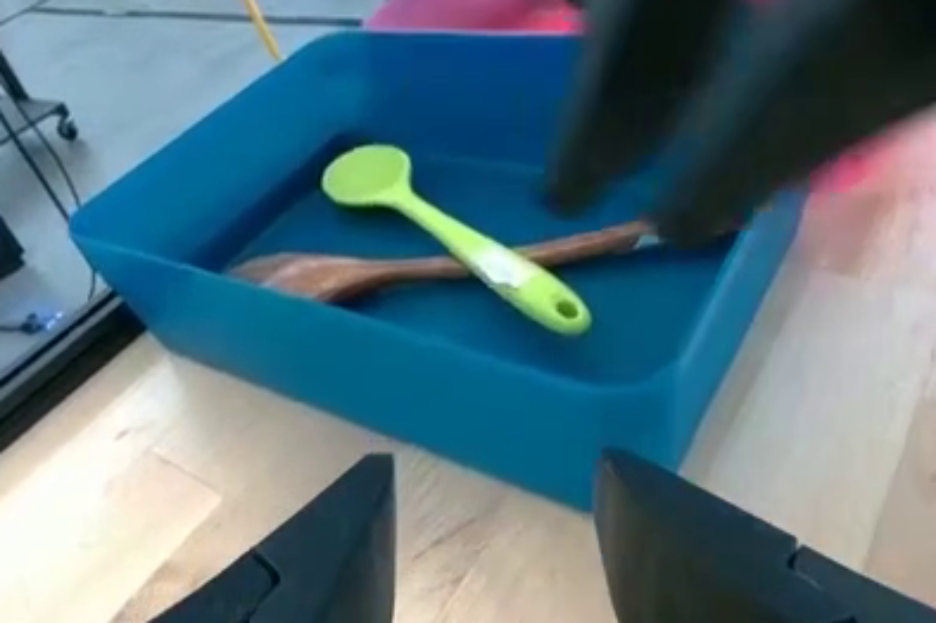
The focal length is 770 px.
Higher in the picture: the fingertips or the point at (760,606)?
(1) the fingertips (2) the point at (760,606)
(1)
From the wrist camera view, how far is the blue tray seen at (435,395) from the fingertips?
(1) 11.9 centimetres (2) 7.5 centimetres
(1)
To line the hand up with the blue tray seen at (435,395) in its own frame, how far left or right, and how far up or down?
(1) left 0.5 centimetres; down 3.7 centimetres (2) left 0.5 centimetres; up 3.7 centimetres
(1)
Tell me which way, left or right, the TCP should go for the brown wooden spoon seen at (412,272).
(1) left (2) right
(1)
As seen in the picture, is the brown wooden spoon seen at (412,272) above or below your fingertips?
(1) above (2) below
(1)
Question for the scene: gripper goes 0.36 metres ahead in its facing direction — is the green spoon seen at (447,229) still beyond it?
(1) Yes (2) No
(2)
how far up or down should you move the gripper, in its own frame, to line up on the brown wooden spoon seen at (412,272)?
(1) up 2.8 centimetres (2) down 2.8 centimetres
(2)
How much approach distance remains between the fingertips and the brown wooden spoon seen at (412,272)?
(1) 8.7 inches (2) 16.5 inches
(1)
